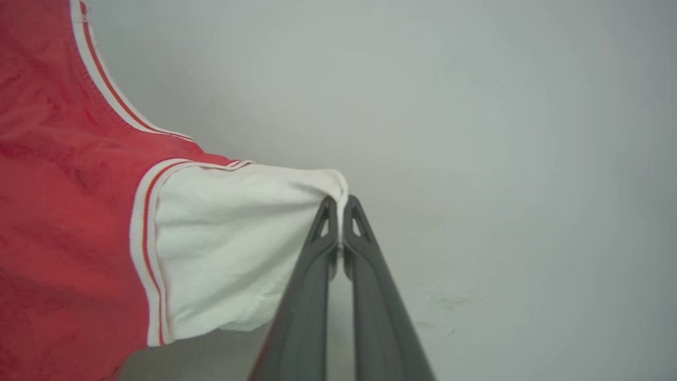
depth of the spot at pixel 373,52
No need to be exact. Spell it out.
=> thirty-three centimetres
